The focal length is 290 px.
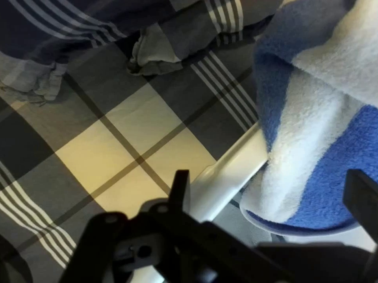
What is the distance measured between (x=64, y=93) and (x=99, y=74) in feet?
0.170

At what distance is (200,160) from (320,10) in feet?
0.840

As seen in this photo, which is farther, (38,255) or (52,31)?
(38,255)

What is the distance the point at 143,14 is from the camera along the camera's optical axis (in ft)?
0.945

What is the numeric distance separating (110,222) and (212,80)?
1.067 feet

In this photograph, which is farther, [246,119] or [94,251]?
[246,119]

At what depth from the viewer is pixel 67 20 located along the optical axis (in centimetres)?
26.4

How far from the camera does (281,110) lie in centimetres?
20.4

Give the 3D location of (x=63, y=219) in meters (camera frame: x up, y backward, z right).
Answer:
(-0.103, -0.396, -0.164)

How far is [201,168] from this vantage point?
0.407 meters

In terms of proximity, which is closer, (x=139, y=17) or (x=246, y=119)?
(x=139, y=17)

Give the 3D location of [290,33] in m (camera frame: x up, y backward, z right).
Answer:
(0.076, -0.196, 0.071)

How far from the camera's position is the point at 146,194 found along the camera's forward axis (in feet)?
1.309

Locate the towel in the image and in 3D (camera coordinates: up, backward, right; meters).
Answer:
[315,173], at (-0.026, -0.230, 0.104)

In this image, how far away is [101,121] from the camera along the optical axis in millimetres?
400

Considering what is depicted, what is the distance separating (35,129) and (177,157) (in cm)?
18.8

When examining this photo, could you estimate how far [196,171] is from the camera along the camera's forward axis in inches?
15.99

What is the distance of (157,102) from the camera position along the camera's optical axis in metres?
0.403
